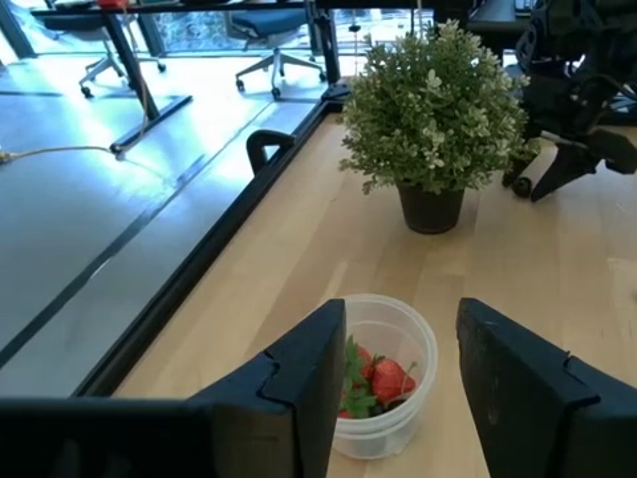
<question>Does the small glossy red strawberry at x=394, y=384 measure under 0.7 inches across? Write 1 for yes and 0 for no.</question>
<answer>0</answer>
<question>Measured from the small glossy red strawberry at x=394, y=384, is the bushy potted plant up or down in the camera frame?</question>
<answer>Up</answer>
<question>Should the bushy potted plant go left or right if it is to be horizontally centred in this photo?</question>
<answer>Left</answer>
